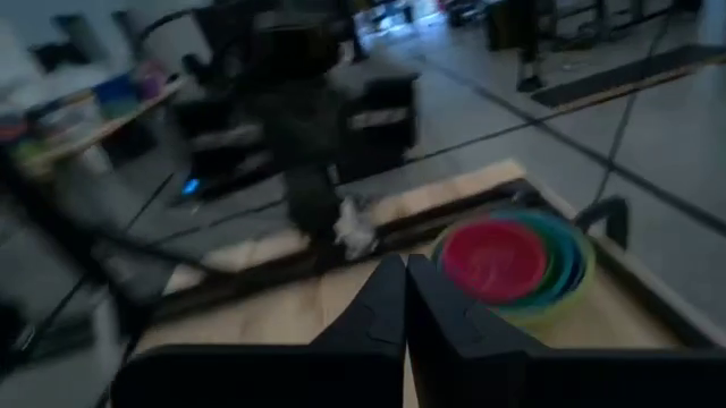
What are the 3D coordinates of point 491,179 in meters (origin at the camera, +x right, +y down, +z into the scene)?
(0.255, -0.053, 0.736)

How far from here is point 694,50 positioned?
3.185m

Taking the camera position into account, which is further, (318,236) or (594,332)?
(318,236)

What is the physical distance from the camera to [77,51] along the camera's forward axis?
3166 millimetres

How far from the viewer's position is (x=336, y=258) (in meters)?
0.646

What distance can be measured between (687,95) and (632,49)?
1.345 meters

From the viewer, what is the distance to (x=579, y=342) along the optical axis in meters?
0.410

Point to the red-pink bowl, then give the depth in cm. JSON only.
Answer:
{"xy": [490, 260], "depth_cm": 45.5}

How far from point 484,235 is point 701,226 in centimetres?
176.5

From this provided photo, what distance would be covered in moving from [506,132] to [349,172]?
127.9 cm

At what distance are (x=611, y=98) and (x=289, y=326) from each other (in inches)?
130.31

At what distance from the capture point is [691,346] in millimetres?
367

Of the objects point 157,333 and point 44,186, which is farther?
point 157,333

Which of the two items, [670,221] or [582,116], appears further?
[582,116]

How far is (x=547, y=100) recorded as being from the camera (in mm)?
3168

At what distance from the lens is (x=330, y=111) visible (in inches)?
10.48

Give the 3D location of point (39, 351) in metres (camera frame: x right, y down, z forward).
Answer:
(-0.603, 0.271, 0.674)

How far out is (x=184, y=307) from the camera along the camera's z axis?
2.149 feet
